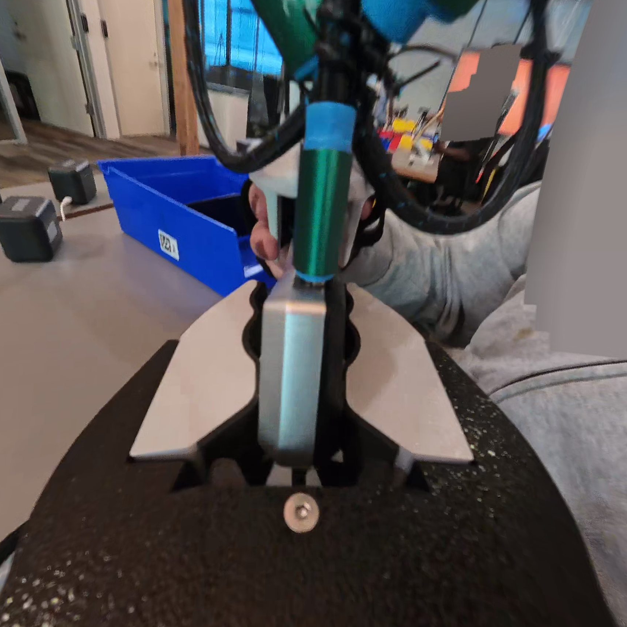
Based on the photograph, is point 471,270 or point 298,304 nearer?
point 298,304

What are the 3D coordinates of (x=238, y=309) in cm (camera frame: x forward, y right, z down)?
(10.6, -2.8, -0.2)

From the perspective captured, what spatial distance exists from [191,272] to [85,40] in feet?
15.51

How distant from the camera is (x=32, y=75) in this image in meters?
3.47

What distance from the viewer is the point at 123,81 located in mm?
3690

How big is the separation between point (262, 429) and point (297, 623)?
0.04 m

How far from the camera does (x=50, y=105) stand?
3633 millimetres

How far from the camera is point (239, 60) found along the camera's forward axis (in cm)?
440.8

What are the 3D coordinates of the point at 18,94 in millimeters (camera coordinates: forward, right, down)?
(3614, -3899, -2884)

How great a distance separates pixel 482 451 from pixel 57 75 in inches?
215.38

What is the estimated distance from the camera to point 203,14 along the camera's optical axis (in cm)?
402.2

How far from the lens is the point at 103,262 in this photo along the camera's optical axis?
1.256 ft

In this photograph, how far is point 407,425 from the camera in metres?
0.07

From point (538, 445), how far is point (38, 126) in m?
5.62

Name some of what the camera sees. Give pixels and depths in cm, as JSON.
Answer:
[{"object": "silver metal adapter block", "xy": [289, 374], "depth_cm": 6.8}, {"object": "grey table", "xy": [60, 317], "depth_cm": 29.2}, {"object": "blue bin", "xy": [174, 214], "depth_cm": 34.1}, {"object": "green plug", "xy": [317, 214], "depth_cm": 6.7}, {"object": "grey sleeve", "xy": [442, 267], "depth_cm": 35.0}]

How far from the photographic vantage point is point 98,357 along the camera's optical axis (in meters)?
0.26

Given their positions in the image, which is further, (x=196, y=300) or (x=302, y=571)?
(x=196, y=300)
